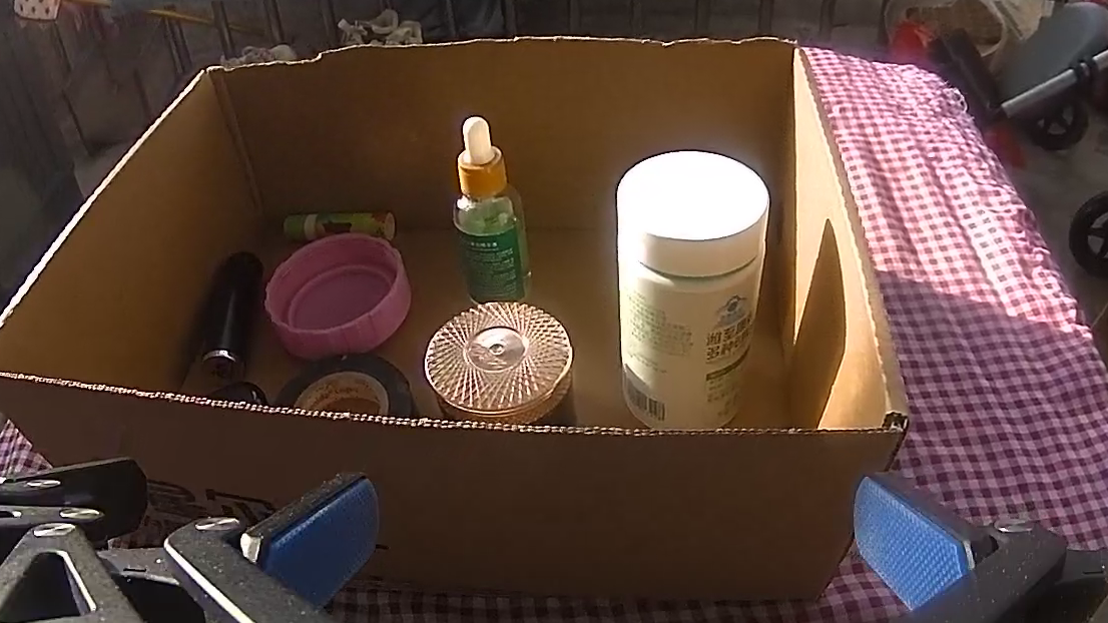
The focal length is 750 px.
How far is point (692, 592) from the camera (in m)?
0.231
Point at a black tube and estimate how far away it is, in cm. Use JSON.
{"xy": [229, 320], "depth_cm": 31.5}
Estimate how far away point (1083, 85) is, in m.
0.786
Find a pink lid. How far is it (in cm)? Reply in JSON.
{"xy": [340, 294], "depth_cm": 33.9}
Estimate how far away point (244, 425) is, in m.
0.176
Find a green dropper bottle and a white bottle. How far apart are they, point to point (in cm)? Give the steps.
Green dropper bottle: at (490, 219), depth ~ 30.8 cm
White bottle: at (692, 289), depth ~ 23.2 cm
Difference across the image ~ 8.2 cm
Depth difference = 30.8 - 23.2 = 7.6 cm
Total distance = sqrt(difference across the image**2 + depth difference**2) = sqrt(8.2**2 + 7.6**2) = 11.2 cm
